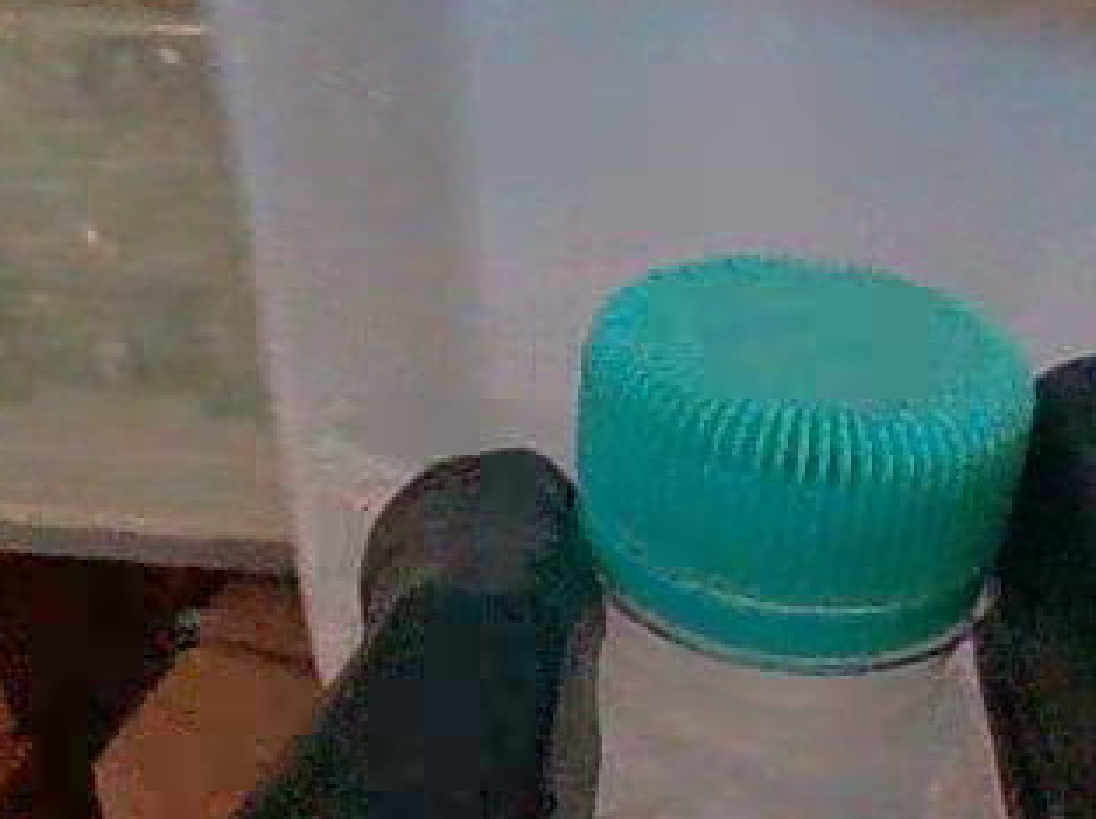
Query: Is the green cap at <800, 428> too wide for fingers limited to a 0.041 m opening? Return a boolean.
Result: false
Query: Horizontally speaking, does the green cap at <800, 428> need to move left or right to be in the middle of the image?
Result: left
